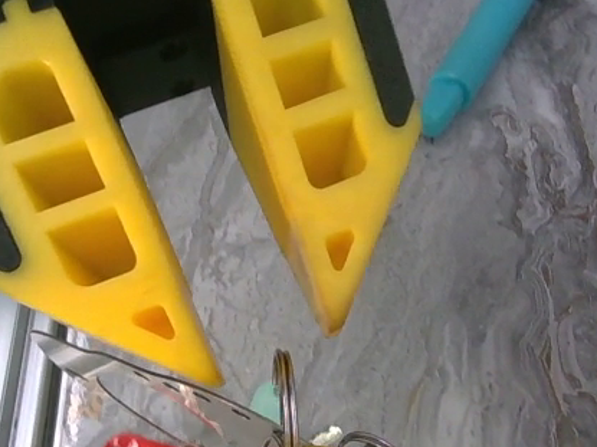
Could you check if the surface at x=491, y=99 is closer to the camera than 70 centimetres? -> Yes.
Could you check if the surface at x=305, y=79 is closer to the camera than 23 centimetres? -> Yes.
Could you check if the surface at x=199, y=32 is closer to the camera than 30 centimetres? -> Yes.
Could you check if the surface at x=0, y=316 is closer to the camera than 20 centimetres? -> No.
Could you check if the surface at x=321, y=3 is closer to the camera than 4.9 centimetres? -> No.
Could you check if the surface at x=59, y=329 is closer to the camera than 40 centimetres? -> Yes.
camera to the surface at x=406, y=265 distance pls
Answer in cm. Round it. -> 33 centimetres.
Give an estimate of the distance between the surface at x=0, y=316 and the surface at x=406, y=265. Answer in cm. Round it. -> 23 centimetres.
